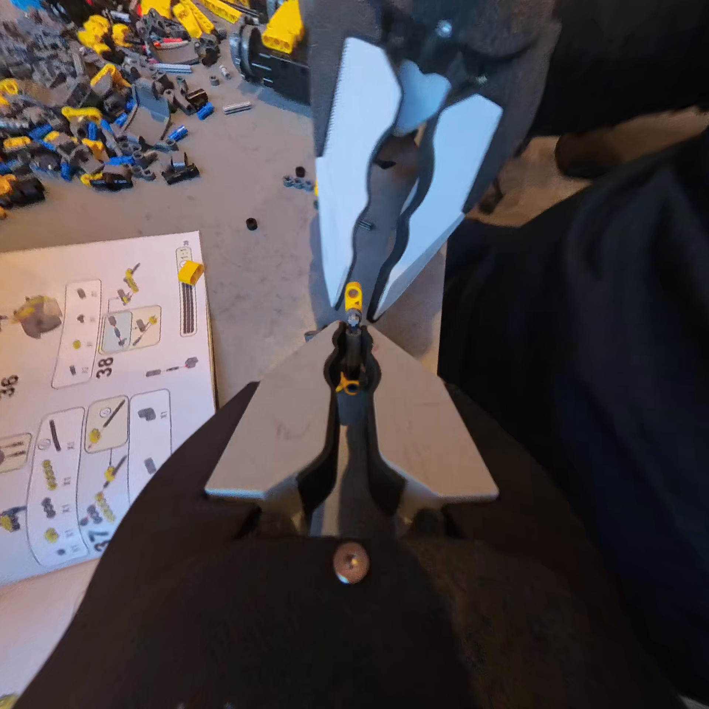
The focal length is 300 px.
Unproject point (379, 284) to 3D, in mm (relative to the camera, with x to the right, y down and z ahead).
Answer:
(12, -33, 143)

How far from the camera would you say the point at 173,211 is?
0.208 meters

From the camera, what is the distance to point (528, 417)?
17.0 cm

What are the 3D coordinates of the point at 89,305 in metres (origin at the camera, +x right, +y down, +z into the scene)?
(-0.157, -0.029, 0.176)

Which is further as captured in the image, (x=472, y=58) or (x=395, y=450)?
(x=472, y=58)

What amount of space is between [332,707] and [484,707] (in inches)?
0.74

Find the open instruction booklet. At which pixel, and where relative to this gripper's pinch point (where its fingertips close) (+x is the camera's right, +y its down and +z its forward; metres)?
(96, 383), offset (-0.134, 0.030, 0.003)

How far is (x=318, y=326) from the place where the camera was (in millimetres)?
191

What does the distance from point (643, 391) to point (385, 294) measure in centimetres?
12.3

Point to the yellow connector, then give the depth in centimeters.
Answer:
(353, 296), 13.8 centimeters

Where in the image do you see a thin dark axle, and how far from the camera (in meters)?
(352, 355), 0.132 meters

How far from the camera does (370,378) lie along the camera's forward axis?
107 mm

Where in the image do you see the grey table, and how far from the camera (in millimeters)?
[249,165], 232 millimeters

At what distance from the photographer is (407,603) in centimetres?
4.5

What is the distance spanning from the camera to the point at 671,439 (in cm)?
12.4

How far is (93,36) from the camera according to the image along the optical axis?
0.825 feet

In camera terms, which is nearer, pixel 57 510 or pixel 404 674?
pixel 404 674

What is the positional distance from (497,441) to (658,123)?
0.466 metres

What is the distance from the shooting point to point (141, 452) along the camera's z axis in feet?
0.466

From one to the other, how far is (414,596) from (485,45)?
17.1 centimetres

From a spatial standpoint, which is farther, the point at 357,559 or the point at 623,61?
the point at 623,61
